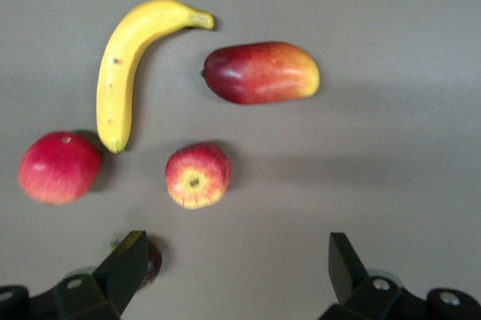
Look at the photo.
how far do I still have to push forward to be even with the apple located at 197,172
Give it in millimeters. Approx. 155 millimeters.
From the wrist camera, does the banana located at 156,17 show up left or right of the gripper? Left, no doubt.
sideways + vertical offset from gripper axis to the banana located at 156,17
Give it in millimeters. Move the gripper 97 millimeters to the left and 168 millimeters up.
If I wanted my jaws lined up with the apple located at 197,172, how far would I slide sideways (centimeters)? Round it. Just about 5 centimeters to the left.
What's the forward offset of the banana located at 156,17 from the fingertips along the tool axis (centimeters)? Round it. About 18 centimeters along the axis.
